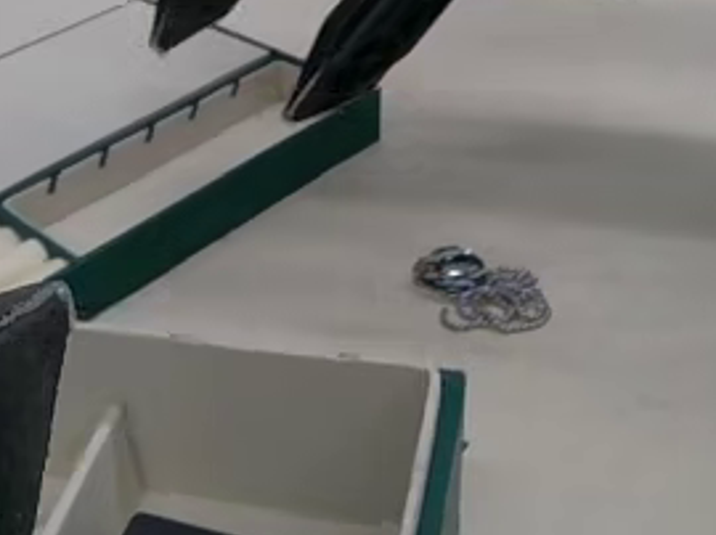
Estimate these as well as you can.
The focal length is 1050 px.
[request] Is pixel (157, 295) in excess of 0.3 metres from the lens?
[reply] Yes
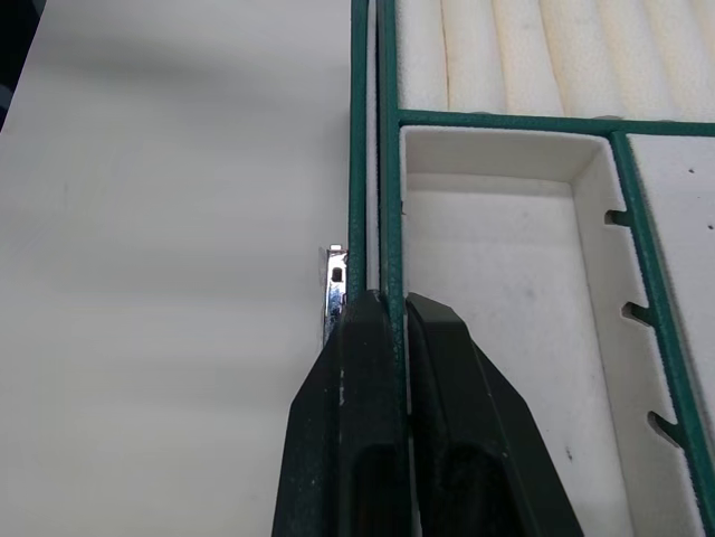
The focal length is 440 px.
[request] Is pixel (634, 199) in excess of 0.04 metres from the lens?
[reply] Yes
